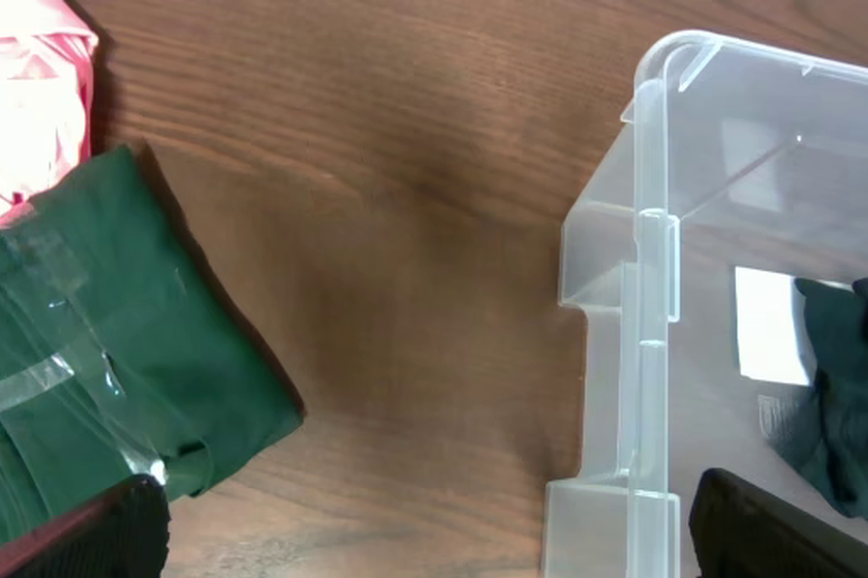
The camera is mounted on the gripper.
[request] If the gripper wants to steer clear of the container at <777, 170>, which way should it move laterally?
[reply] left
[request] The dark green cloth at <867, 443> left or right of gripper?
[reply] right
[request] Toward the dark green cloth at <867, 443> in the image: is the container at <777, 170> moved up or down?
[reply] down
